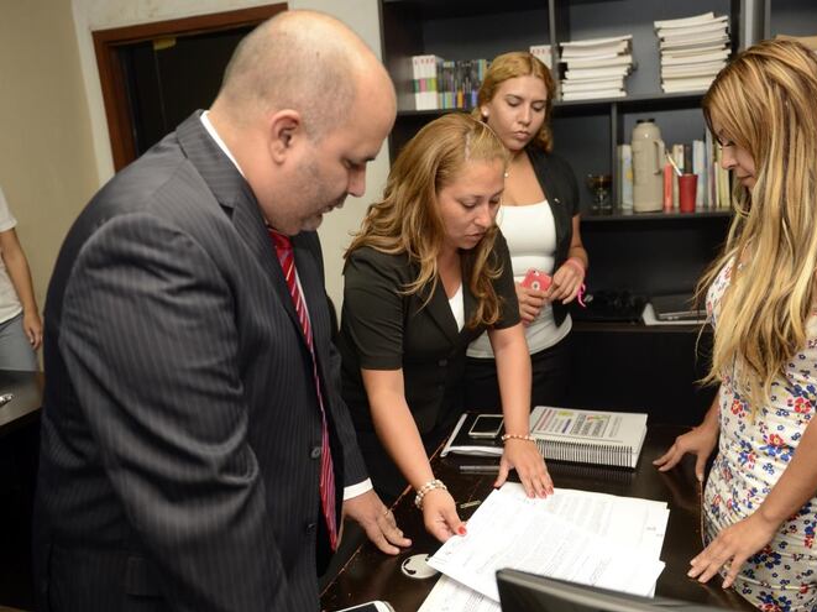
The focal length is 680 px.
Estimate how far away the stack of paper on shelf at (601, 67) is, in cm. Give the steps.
Opposite edges: (560, 63), (634, 63)
Real size across the view: about 29.4 cm
Size in the image = 634 - 560 = 74 px
Depth = focal length * real size / size in the image = 680 * 29.4 / 74 = 270.2 cm
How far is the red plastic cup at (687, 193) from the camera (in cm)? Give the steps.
Opposite edges: (687, 172), (687, 213)
Real size across the view: about 16.2 cm
Size in the image = 213 - 172 = 41 px
Depth = focal length * real size / size in the image = 680 * 16.2 / 41 = 268.7 cm
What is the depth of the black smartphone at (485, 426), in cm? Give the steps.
Opposite edges: (470, 427), (502, 427)
Real size across the view: about 7.4 cm
Size in the image = 502 - 470 = 32 px
Depth = focal length * real size / size in the image = 680 * 7.4 / 32 = 157.2 cm
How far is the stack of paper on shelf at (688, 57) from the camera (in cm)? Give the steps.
Opposite edges: (693, 16), (692, 92)
Real size across the view: about 29.3 cm
Size in the image = sqrt((693 - 692)^2 + (92 - 16)^2) = 76 px
Depth = focal length * real size / size in the image = 680 * 29.3 / 76 = 262.2 cm
